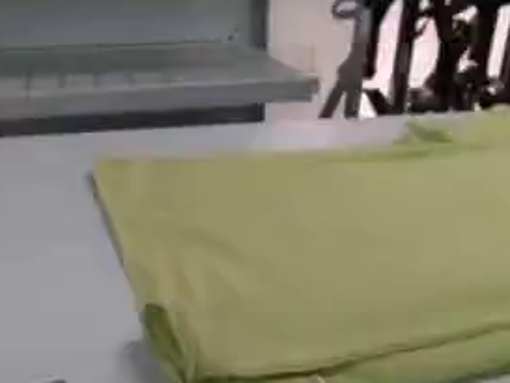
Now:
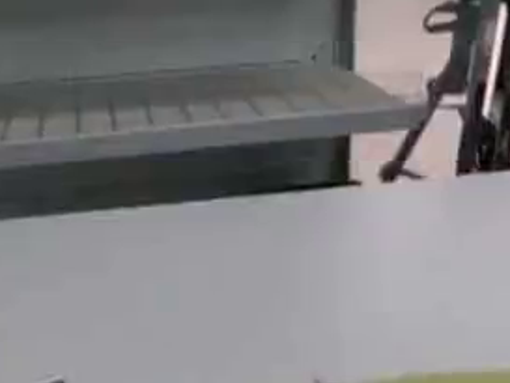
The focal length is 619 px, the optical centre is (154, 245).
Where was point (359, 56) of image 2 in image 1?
[272, 39]
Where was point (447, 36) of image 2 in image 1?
[350, 24]
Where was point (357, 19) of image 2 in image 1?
[271, 3]
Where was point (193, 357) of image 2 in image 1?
[2, 242]
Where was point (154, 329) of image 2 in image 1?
out of view
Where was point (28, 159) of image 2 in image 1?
out of view
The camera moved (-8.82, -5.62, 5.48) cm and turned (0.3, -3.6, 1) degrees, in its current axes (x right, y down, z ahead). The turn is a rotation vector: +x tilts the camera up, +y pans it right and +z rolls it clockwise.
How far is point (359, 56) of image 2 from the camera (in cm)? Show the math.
Same point in image 1: (272, 39)
Lens distortion: small
With the camera's turn undone = (272, 39) rotated by (-0.3, 3.6, -1) degrees = (309, 37)
Disparity in x = 309 - 359 = -50 px
Pixels from centre = 309 - 154 = 155 px
Depth = (focal length * move right - pixels from centre * move ahead) / disparity = (619 * (-8.82) - 155 * 5.48) / (-50) = (-5459.58 - 849.4) / (-50) = -6308.98 / (-50) = 126.2 cm
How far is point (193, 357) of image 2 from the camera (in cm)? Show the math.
Same point in image 1: (2, 242)
Lens distortion: small
With the camera's turn undone = (2, 242) rotated by (-0.3, 3.6, -1) degrees = (43, 248)
Disparity in x = 43 - 193 = -150 px
Pixels from centre = 43 - 154 = -111 px
Depth = (focal length * move right - pixels from centre * move ahead) / disparity = (619 * (-8.82) - (-111) * 5.48) / (-150) = (-5459.58 - (-608.28)) / (-150) = -4851.3 / (-150) = 32.3 cm
